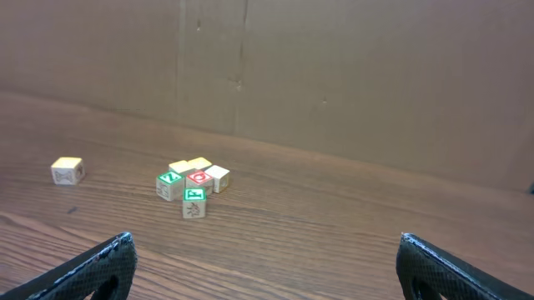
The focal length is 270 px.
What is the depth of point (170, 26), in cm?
58.5
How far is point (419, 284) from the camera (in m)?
0.08
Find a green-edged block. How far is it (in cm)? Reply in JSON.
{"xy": [193, 194], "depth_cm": 37.4}
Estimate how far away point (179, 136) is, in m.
0.61
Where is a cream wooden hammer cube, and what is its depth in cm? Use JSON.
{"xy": [68, 167], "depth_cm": 39.3}
